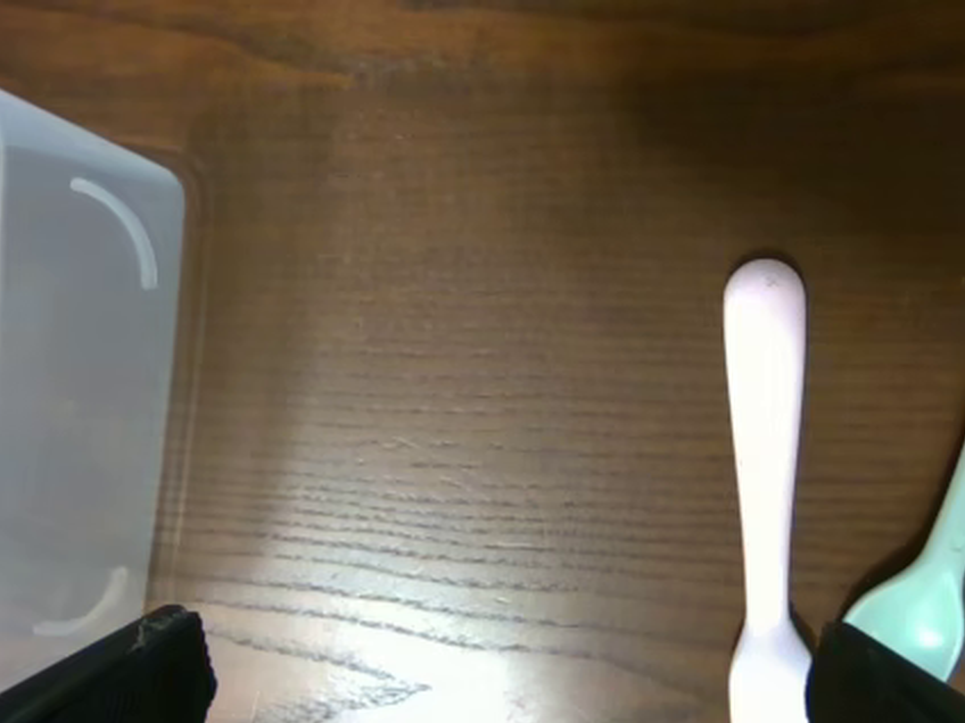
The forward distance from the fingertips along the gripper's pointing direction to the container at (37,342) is 0.108 metres.
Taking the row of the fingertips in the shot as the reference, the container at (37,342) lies above it.
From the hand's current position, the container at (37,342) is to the left.
